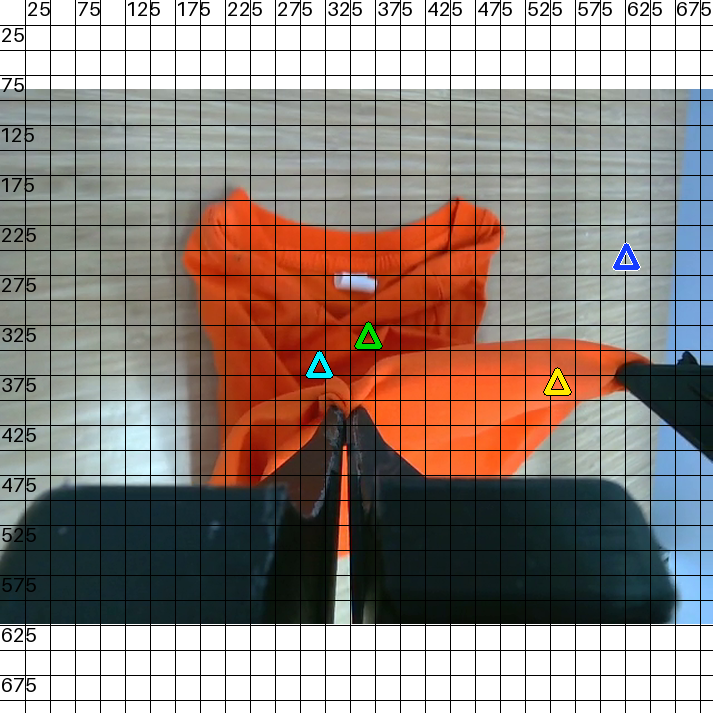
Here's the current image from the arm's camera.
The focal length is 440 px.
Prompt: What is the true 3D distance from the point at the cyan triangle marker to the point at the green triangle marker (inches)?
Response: 1.6

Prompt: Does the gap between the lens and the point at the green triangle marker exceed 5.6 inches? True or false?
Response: True.

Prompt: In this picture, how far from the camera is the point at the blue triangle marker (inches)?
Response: 18.5

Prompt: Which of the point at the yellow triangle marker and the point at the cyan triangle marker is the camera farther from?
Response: point at the cyan triangle marker

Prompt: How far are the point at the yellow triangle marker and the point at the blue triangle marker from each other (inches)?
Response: 13.0

